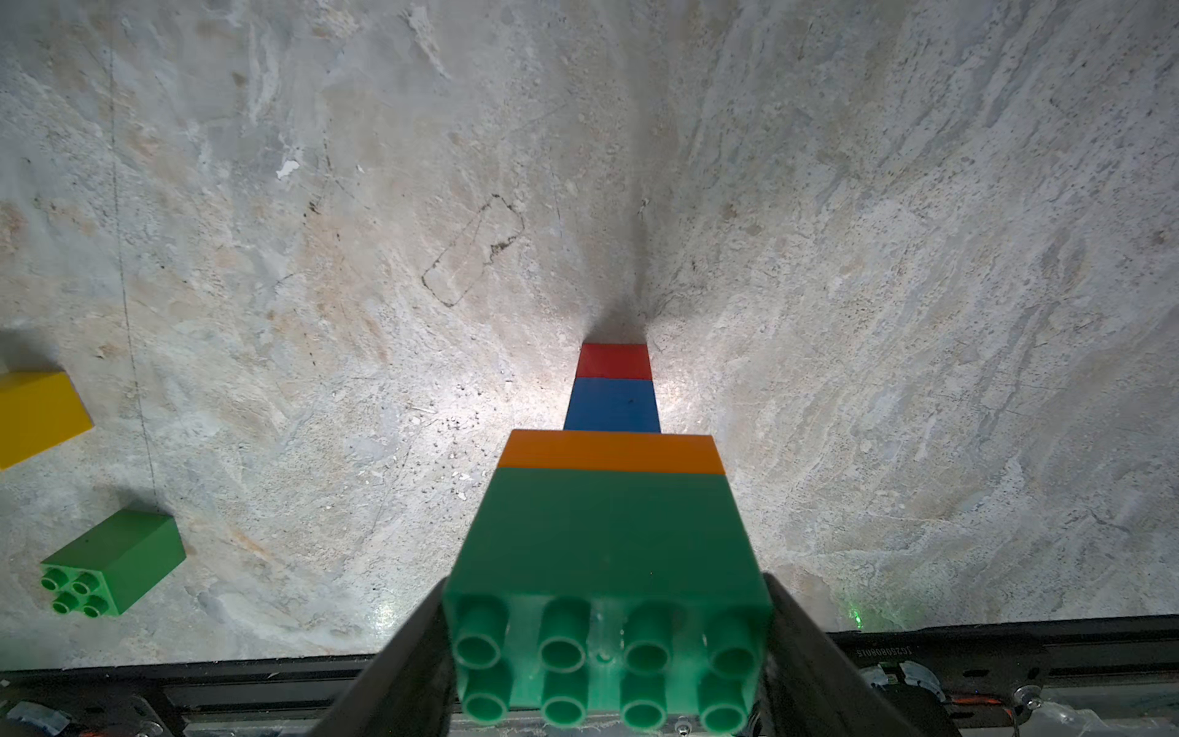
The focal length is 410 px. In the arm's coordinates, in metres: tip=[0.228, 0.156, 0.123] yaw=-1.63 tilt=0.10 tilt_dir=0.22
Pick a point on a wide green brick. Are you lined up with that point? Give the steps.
Wide green brick: at (610, 541)
Where the gripper would land: (602, 600)
Gap right in the picture ≈ 0.002 m
Gap up in the picture ≈ 0.017 m
Picture right, in the arm's axes = (cos(yaw), sin(yaw)) = (cos(-1.63), sin(-1.63)) = (-0.059, -0.998)
Picture up, in the arm's axes = (-sin(yaw), cos(yaw)) = (0.998, -0.059)
Move = gap right × picture right + gap up × picture up = 0.002 × (-0.059, -0.998) + 0.017 × (0.998, -0.059) = (0.017, -0.003) m
Goal = tip + move = (0.228, 0.156) + (0.017, -0.003) = (0.245, 0.153) m
Length of the move = √(0.017² + (-0.003)²) = 0.017 m
Lined up (within 0.02 m)? 0.017 < 0.02, so yes
